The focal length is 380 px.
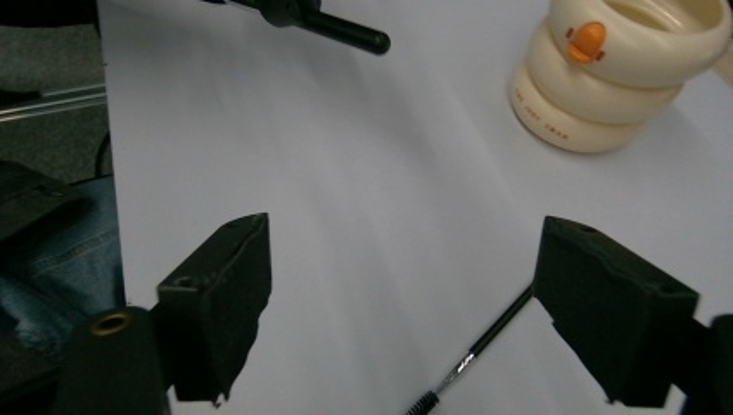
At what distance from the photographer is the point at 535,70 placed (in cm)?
25.7

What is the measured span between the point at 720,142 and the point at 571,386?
245mm

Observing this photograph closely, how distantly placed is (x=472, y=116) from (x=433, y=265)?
129 mm

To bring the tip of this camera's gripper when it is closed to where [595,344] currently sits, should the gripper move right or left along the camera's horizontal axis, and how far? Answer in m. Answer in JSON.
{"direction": "right", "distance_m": 0.039}

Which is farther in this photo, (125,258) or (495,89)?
(495,89)

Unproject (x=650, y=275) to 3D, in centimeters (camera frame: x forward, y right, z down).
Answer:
(6.9, 5.3, 1.3)

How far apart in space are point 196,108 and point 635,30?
285mm

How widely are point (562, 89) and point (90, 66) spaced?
1.17 metres

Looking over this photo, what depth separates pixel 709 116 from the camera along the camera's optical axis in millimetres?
312

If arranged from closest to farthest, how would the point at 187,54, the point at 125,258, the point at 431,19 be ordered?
the point at 125,258
the point at 187,54
the point at 431,19

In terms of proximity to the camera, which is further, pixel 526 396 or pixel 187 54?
pixel 187 54

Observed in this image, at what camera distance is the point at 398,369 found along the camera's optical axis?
0.20 metres

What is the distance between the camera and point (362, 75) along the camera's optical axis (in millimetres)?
308

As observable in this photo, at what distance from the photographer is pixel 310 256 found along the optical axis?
0.763 feet

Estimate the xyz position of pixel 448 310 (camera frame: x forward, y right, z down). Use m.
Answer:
(0.222, 0.049, 0.061)

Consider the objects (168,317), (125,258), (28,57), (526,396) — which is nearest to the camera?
(168,317)

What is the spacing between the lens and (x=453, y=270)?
0.23 metres

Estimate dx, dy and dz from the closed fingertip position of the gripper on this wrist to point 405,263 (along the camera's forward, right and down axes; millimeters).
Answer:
(122, 16, 28)

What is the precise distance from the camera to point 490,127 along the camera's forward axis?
29.0 cm

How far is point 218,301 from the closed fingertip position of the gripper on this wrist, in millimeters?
57

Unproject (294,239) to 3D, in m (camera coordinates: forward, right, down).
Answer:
(0.237, -0.045, 0.020)

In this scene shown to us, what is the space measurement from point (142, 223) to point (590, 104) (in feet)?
0.96

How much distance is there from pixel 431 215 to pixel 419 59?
0.15 meters

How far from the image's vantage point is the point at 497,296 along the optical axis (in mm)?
227

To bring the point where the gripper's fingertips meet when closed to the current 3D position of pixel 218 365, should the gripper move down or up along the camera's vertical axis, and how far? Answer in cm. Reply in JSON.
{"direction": "down", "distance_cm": 2.3}

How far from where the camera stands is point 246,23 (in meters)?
0.33

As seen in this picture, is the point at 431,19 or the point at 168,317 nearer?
the point at 168,317
